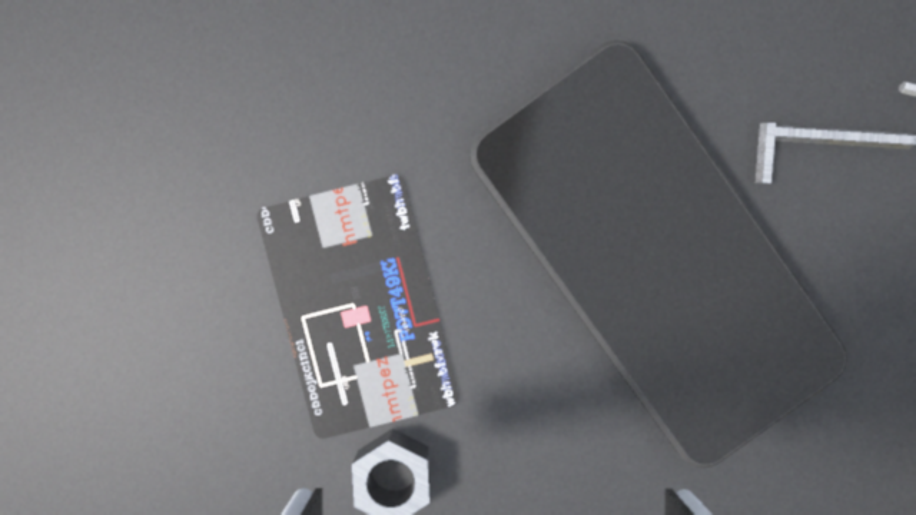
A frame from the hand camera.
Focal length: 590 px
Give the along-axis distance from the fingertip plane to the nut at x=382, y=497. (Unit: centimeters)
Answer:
5.6 cm
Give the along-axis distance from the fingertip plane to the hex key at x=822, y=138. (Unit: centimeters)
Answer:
5.6 cm
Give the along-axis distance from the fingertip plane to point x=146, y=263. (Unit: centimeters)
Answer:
6.0 cm
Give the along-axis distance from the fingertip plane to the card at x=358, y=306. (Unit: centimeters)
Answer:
6.0 cm
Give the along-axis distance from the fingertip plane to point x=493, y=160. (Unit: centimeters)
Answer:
5.2 cm
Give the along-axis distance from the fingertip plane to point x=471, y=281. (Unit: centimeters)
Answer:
6.1 cm
